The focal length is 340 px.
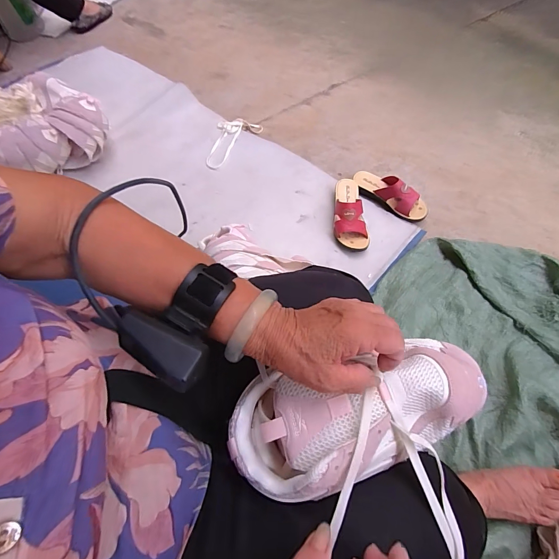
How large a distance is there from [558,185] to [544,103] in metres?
0.39

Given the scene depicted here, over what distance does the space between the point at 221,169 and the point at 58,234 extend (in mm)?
862

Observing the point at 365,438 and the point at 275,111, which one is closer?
the point at 365,438

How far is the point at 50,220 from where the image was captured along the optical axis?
0.25 meters

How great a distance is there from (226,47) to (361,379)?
1.57 metres

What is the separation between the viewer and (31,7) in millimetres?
1448

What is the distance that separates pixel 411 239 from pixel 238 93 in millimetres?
850

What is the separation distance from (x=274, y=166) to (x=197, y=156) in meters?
0.26

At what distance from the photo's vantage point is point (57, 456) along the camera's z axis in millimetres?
197

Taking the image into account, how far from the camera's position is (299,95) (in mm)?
1212

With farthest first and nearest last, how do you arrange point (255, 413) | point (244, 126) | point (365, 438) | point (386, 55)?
point (386, 55)
point (244, 126)
point (255, 413)
point (365, 438)

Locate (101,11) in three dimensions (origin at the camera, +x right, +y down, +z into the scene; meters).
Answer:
(-0.792, -1.209, 1.521)

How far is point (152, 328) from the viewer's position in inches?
10.43

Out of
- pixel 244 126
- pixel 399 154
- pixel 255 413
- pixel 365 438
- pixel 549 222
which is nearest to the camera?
pixel 365 438

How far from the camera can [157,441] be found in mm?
295

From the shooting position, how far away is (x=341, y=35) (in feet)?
4.64

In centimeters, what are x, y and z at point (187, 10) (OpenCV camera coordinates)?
(-41.2, -123.5, 151.9)

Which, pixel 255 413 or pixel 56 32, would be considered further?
pixel 56 32

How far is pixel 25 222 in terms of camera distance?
0.782 feet

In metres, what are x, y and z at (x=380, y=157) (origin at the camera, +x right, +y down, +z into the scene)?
(0.319, -0.386, 1.024)

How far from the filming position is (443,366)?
0.31 m

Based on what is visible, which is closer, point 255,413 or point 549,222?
point 255,413

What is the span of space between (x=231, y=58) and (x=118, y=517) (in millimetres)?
1532
